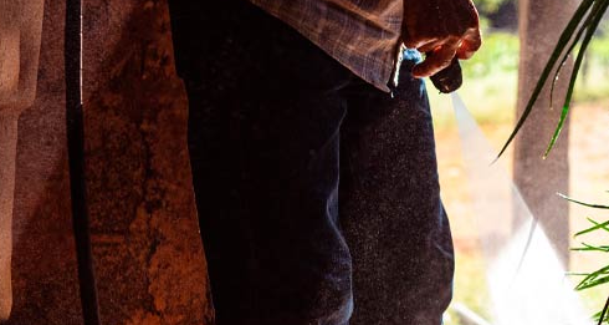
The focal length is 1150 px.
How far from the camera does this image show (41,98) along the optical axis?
232 cm

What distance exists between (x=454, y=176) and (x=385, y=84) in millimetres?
4069

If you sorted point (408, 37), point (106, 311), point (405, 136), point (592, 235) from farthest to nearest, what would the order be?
1. point (592, 235)
2. point (106, 311)
3. point (405, 136)
4. point (408, 37)

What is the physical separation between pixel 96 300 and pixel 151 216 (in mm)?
509

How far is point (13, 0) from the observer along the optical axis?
5.86ft

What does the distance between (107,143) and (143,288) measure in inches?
11.5

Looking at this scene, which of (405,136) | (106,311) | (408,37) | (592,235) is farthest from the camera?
(592,235)

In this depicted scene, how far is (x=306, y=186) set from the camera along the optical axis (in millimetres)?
1735

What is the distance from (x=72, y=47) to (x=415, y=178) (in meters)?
0.59

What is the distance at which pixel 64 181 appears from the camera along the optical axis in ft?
7.66

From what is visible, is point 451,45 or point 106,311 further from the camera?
point 106,311

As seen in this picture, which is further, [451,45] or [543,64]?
[543,64]

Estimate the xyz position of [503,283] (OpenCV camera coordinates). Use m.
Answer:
(0.58, 0.35, 3.34)

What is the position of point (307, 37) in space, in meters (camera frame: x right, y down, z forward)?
(0.01, -0.19, 1.74)

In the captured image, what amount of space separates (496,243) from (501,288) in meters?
0.13

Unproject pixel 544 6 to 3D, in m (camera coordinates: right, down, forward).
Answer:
(0.68, -0.44, 3.19)

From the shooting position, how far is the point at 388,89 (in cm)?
188

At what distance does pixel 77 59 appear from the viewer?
187 centimetres

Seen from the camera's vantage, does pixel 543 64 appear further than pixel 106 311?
Yes

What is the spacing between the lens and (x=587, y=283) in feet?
6.47

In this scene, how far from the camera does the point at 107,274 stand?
2.34 metres

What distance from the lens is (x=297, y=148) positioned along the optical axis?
1.74 metres

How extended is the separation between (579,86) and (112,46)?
593 centimetres
